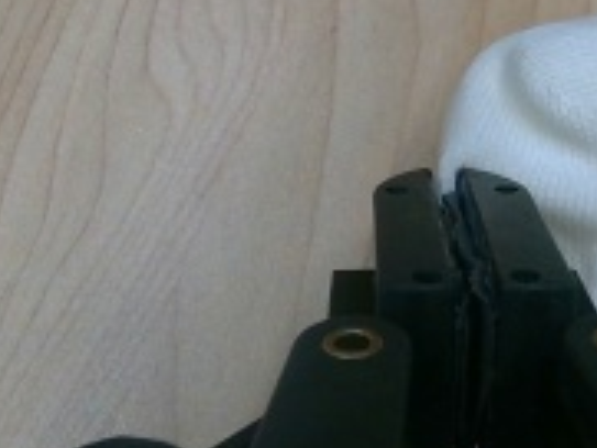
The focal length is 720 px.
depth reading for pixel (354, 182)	13.7 cm
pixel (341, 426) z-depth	6.4 cm
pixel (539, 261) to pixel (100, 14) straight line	11.4 cm
